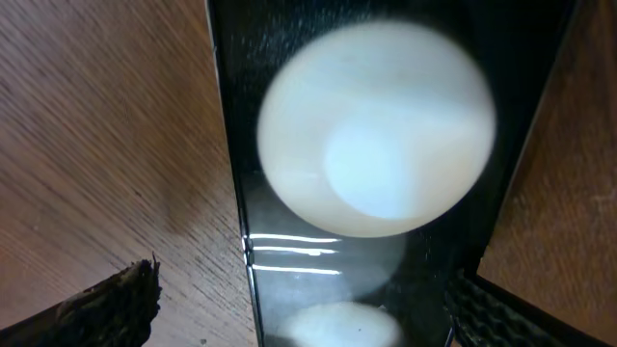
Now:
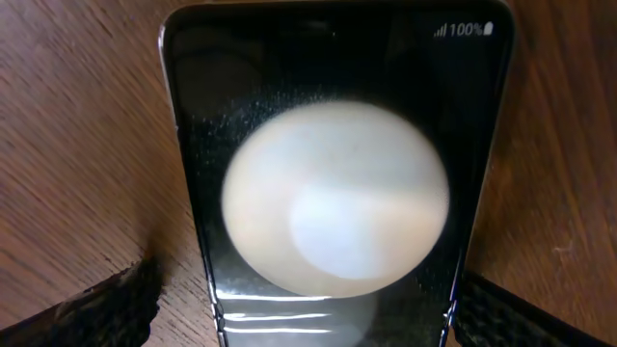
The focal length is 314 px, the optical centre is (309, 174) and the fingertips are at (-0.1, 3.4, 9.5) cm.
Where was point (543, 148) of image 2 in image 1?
[597, 86]
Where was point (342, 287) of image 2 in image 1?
[374, 227]
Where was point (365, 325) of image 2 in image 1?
[393, 267]
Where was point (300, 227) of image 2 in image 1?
[334, 160]
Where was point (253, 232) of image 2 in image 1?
[287, 164]
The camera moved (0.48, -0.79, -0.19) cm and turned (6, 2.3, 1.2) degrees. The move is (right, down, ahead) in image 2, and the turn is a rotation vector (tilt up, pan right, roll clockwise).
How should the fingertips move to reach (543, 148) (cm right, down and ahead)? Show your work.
Same point in image 1: (597, 86)
Lens distortion: small
Corrected for the turn = (597, 86) rotated by (-6, -2.3, -1.2) degrees = (567, 117)
Disparity in y = 117 − 148 = -31 px
Pixels from centre = 117 − 174 = -57 px
Depth = (focal length × move down − pixels from centre × move ahead) ÷ disparity = (314 × (-0.79) − (-57) × (-0.19)) ÷ (-31) = (-248.06 − 10.83) ÷ (-31) = -258.89 ÷ (-31) = 8.4 cm
Right of the camera = (x − centre x) × depth ÷ focal length = (543 − 309) × 8.4 ÷ 314 = 6.3 cm
Down from the camera = (y − centre y) × depth ÷ focal length = (148 − 174) × 8.4 ÷ 314 = -0.7 cm
Offset = (right, down, depth) − fingertips = (6.3, -0.7, 8.4) − (-0.1, 3.4, 9.5) = (6.4, -4.1, -1.1) cm
Between the fingers? no
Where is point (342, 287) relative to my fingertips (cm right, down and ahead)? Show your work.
Same point in image 1: (374, 227)
Lens distortion: small
Corrected for the turn = (374, 227) rotated by (-6, -2.3, -1.2) degrees = (364, 260)
Disparity in y = 260 − 287 = -27 px
Pixels from centre = 260 − 174 = 86 px
Depth = (focal length × move down − pixels from centre × move ahead) ÷ disparity = (314 × (-0.79) − 86 × (-0.19)) ÷ (-27) = (-248.06 − (-16.34)) ÷ (-27) = -231.72 ÷ (-27) = 8.6 cm
Right of the camera = (x − centre x) × depth ÷ focal length = (342 − 309) × 8.6 ÷ 314 = 0.9 cm
Down from the camera = (y − centre y) × depth ÷ focal length = (287 − 174) × 8.6 ÷ 314 = 3.1 cm
Offset = (right, down, depth) − fingertips = (0.9, 3.1, 8.6) − (-0.1, 3.4, 9.5) = (1.0, -0.3, -0.9) cm
Between the fingers? yes
